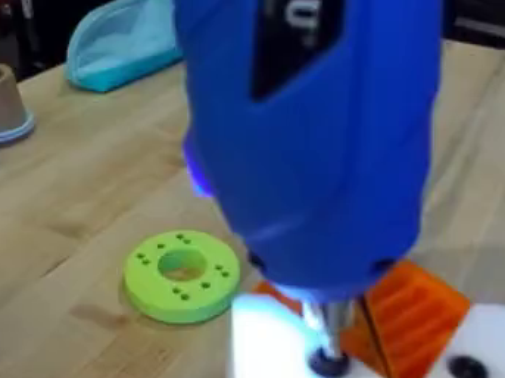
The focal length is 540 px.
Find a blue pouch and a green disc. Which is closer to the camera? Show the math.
Blue pouch: at (124, 43), depth: about 70.6 cm
Green disc: at (183, 265), depth: about 42.5 cm
Compare the depths: 42.5 < 70.6
Answer: green disc
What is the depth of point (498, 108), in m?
0.666
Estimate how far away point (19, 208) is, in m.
0.500
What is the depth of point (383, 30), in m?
0.102
